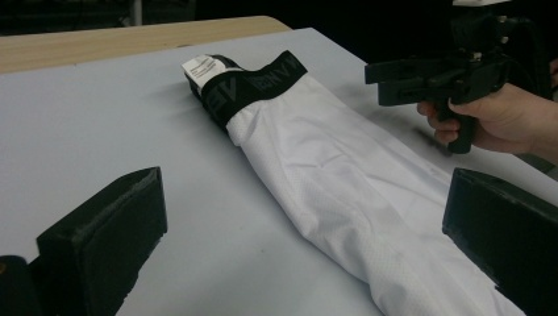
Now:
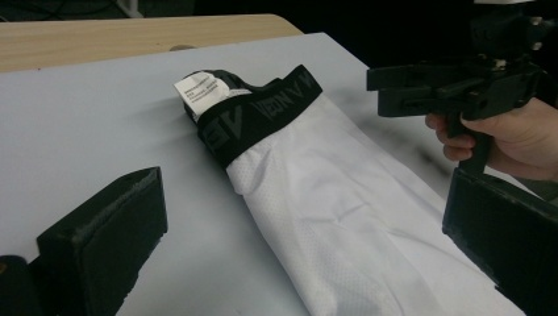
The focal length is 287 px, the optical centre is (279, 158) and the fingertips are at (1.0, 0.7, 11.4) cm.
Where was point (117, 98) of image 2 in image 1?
[136, 83]
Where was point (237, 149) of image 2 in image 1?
[233, 109]
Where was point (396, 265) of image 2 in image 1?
[369, 196]
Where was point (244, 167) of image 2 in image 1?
[239, 123]
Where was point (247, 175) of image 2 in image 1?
[242, 128]
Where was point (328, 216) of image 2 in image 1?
[312, 163]
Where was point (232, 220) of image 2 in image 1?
[232, 169]
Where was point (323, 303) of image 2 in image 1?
[307, 220]
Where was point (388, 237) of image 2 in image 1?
[364, 177]
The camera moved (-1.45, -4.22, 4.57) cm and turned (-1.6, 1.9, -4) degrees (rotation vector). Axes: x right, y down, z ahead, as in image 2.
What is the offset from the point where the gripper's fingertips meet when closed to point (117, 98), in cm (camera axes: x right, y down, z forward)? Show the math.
Match in image 1: (136, 83)
Lens distortion: small
Without the rotation = (136, 83) rotated by (1.6, -1.9, 4) degrees = (129, 63)
Disparity in y = 63 - 98 = -35 px
Pixels from centre = 63 - 158 = -95 px
Depth = (focal length * move down - pixels from centre * move ahead) / disparity = (287 * (-4.22) - (-95) * 4.57) / (-35) = (-1211.14 - (-434.15)) / (-35) = -776.99 / (-35) = 22.2 cm
Right of the camera = (x - centre x) * depth / focal length = (117 - 279) * 22.2 / 287 = -12.5 cm
Down from the camera = (y - centre y) * depth / focal length = (98 - 158) * 22.2 / 287 = -4.6 cm
From the fingertips = (right, down, depth) - fingertips = (-12.5, -4.6, 22.2) - (1.0, 0.7, 11.4) = (-13.5, -5.3, 10.8) cm
Between the fingers? no
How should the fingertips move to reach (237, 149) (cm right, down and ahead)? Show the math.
Match in image 1: (233, 109)
Lens distortion: small
Without the rotation = (233, 109) rotated by (1.6, -1.9, 4) degrees = (227, 97)
Disparity in y = 97 - 149 = -52 px
Pixels from centre = 97 - 158 = -61 px
Depth = (focal length * move down - pixels from centre * move ahead) / disparity = (287 * (-4.22) - (-61) * 4.57) / (-52) = (-1211.14 - (-278.77)) / (-52) = -932.37 / (-52) = 17.9 cm
Right of the camera = (x - centre x) * depth / focal length = (237 - 279) * 17.9 / 287 = -2.6 cm
Down from the camera = (y - centre y) * depth / focal length = (149 - 158) * 17.9 / 287 = -0.6 cm
From the fingertips = (right, down, depth) - fingertips = (-2.6, -0.6, 17.9) - (1.0, 0.7, 11.4) = (-3.6, -1.3, 6.5) cm
Between the fingers? no
